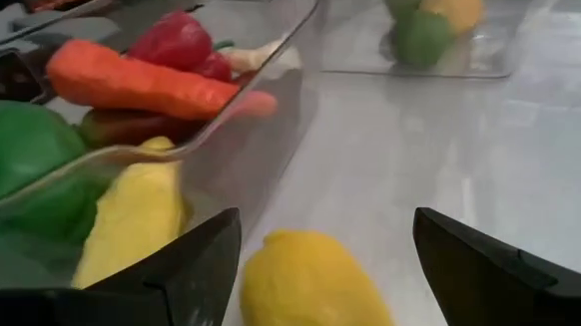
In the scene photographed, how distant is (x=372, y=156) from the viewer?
23.6 cm

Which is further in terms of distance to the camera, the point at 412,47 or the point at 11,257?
the point at 412,47

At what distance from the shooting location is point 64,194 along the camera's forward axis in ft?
0.428

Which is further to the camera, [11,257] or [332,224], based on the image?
[332,224]

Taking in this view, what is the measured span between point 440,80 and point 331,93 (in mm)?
109

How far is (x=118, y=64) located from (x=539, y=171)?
265 millimetres

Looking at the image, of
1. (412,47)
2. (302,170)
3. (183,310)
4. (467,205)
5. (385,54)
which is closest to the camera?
(183,310)

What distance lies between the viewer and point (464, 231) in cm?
8.4

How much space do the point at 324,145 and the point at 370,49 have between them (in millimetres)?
193

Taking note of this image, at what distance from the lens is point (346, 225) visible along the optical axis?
0.623ft

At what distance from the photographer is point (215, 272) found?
0.083 metres

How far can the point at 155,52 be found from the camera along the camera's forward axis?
20.1 centimetres

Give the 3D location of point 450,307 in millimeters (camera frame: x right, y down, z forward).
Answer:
(43, 39, 84)

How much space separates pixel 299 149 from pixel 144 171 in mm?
138

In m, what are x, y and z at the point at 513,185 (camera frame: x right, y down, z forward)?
(0.143, 0.015, 0.203)

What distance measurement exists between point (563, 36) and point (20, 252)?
20.77 inches

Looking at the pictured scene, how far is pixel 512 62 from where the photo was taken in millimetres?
334

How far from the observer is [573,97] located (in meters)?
0.275

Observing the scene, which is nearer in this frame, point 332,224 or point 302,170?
point 332,224

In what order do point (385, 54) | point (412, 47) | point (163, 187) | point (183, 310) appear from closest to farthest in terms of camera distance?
point (183, 310)
point (163, 187)
point (412, 47)
point (385, 54)

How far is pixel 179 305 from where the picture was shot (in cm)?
6.4

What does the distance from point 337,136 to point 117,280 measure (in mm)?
213

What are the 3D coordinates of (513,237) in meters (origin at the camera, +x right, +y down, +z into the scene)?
(0.123, 0.041, 0.174)
